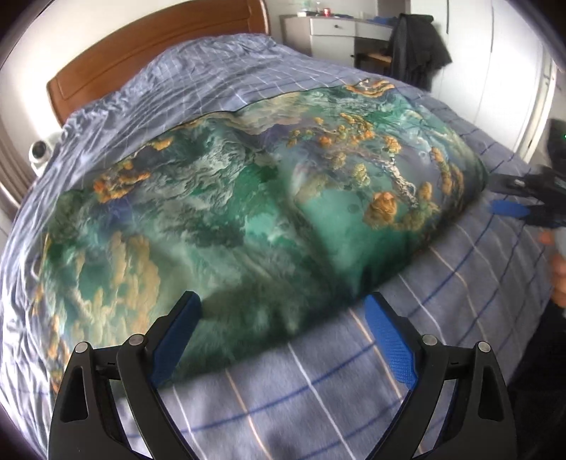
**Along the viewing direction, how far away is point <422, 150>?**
0.17 m, roughly.

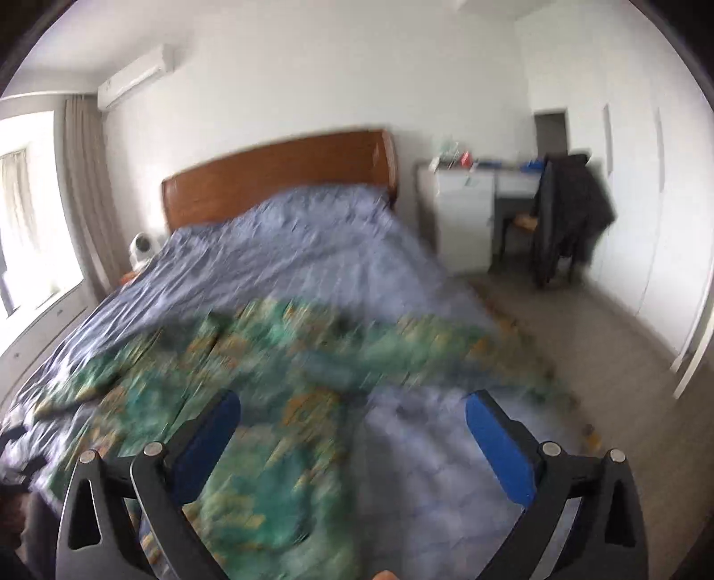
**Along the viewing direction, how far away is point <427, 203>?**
1.76 m, roughly.

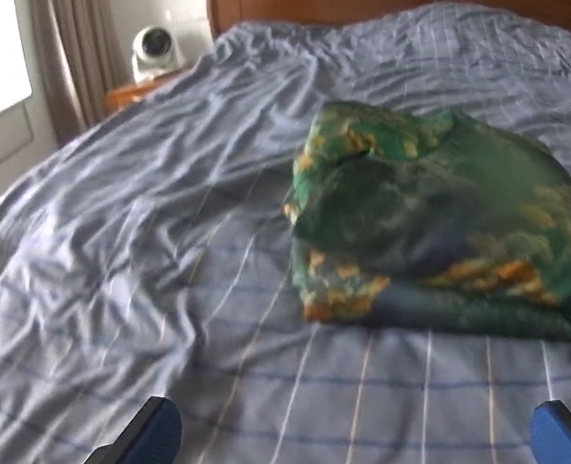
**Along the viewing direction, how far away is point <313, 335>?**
0.31 m, roughly.

